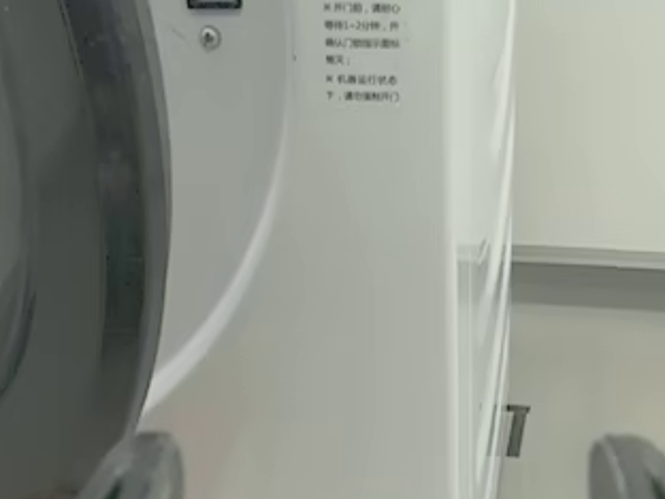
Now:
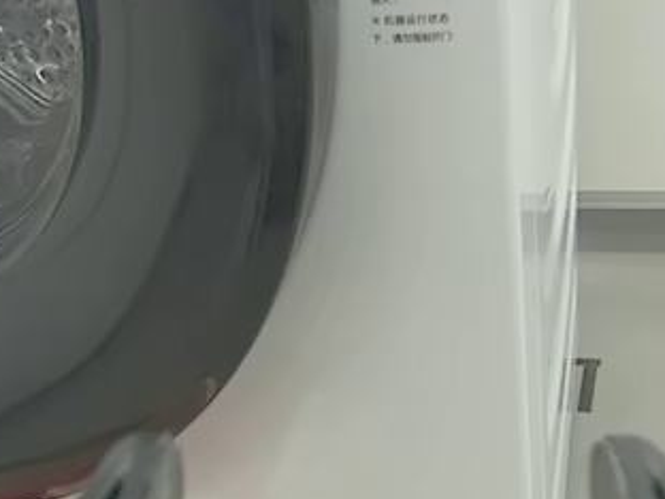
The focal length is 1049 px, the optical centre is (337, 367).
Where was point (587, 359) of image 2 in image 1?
[516, 405]
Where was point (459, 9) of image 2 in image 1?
[407, 72]
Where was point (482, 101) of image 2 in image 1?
[425, 157]
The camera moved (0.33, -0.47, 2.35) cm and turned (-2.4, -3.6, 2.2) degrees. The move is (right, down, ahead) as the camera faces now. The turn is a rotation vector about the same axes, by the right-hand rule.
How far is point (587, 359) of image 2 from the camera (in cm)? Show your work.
Same point in image 1: (516, 405)
Lens distortion: small
With the camera's turn undone = (516, 405) rotated by (2.4, 3.6, -2.2) degrees = (585, 353)
Parallax in y = 353 - 359 = -6 px, too small to triangulate
Depth ≈ 91.8 cm
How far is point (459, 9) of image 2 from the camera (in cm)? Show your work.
Same point in image 1: (407, 72)
Lens distortion: small
With the camera's turn undone = (407, 72) rotated by (2.4, 3.6, -2.2) degrees = (462, 18)
Parallax in y = 18 - 9 = 9 px, too small to triangulate
Depth ≈ 34.5 cm
